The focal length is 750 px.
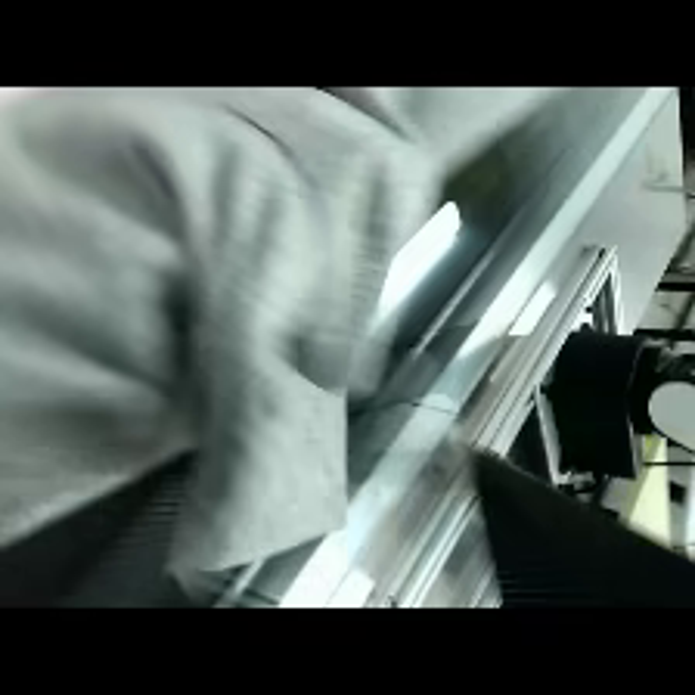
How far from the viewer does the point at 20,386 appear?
309 millimetres

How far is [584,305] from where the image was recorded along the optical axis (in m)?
0.761

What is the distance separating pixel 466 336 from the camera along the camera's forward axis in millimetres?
610

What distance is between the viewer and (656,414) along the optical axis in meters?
0.663

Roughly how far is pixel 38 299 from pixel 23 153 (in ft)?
0.192

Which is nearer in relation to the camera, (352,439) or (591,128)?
(352,439)

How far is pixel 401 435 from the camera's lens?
21.43 inches

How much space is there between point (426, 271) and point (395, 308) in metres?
0.048

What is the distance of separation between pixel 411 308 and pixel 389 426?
9.3cm

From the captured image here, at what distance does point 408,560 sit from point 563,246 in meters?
0.377

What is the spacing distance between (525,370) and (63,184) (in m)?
0.495

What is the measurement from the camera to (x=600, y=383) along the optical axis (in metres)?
0.685

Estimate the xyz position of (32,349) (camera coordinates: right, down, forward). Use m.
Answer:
(-0.121, -0.004, 0.311)

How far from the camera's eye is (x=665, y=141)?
39.32 inches

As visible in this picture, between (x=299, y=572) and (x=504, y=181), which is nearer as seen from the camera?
(x=299, y=572)

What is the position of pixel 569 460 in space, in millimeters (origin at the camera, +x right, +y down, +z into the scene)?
(249, 103, 755)

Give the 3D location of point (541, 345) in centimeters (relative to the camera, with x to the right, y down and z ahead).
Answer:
(20.9, -1.3, 71.7)

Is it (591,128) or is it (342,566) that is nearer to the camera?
(342,566)

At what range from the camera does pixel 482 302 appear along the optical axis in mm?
637

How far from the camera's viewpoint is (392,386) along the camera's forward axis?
0.555 metres

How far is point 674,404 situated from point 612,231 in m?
0.300
